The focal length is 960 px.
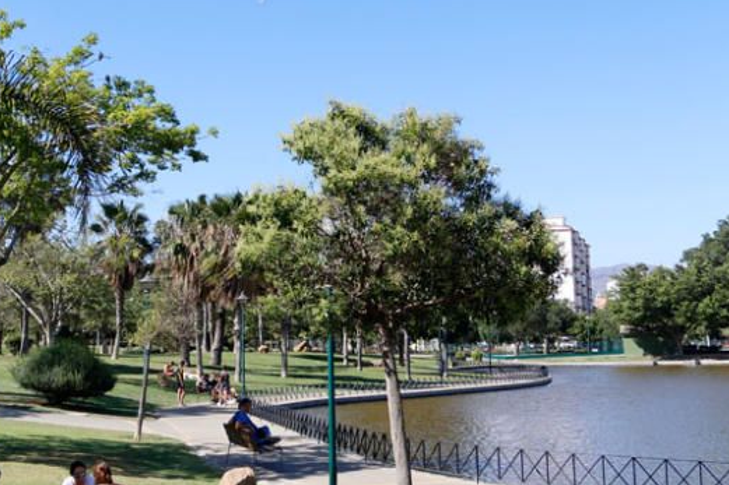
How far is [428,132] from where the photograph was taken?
45.6 ft

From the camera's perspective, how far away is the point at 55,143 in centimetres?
1933

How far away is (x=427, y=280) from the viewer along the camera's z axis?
1422 cm

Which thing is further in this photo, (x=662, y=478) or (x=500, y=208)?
(x=662, y=478)

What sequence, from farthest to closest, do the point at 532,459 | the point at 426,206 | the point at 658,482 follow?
1. the point at 532,459
2. the point at 658,482
3. the point at 426,206

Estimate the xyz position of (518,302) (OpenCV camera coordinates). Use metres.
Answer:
(2.21, 0.86, 14.21)

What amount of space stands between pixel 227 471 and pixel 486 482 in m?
5.56

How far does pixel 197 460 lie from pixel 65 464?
149 inches

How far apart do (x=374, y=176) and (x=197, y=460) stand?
11899 millimetres

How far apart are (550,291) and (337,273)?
316cm

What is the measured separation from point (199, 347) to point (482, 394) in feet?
53.4

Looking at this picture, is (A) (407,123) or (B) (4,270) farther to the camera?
(B) (4,270)

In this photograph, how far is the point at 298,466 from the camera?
22.5 meters

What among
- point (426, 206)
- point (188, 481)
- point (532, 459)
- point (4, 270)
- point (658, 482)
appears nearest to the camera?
point (426, 206)

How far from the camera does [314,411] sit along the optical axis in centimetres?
4242

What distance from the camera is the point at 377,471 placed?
2193 cm

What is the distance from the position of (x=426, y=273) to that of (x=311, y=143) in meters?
2.52

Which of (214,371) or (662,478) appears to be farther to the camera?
(214,371)

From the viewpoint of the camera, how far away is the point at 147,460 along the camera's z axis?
2179 cm

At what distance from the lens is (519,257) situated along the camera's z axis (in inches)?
551

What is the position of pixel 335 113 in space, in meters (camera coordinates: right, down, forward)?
(-0.44, -1.90, 14.10)

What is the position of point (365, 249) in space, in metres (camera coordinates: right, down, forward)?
(0.01, 0.09, 13.93)

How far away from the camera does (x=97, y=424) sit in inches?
1127
